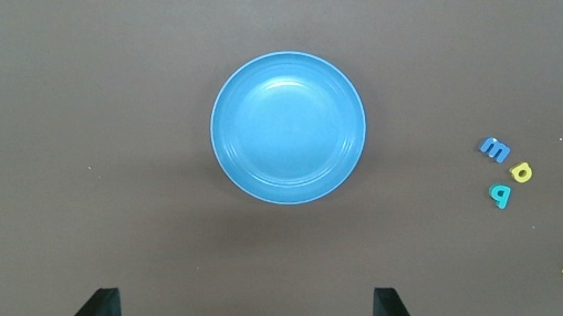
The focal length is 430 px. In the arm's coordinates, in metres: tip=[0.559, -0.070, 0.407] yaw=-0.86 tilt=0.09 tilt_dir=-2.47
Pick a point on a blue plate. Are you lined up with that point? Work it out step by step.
Blue plate: pixel (288, 119)
Where the gripper would land: (268, 128)
Gap right in the picture ≈ 0.025 m
Gap up in the picture ≈ 0.011 m
Picture right, in the arm's axes = (cos(yaw), sin(yaw)) = (cos(-0.86), sin(-0.86)) = (0.652, -0.758)
Picture up, in the arm's axes = (-sin(yaw), cos(yaw)) = (0.758, 0.652)
Move = gap right × picture right + gap up × picture up = 0.025 × (0.652, -0.758) + 0.011 × (0.758, 0.652) = (0.025, -0.012) m
Goal = tip + move = (0.559, -0.070) + (0.025, -0.012) = (0.584, -0.082) m
Distance to move = √(0.025² + (-0.012)²) = 0.028 m
Lined up (within 0.02 m)? 0.028 ≥ 0.02, so no
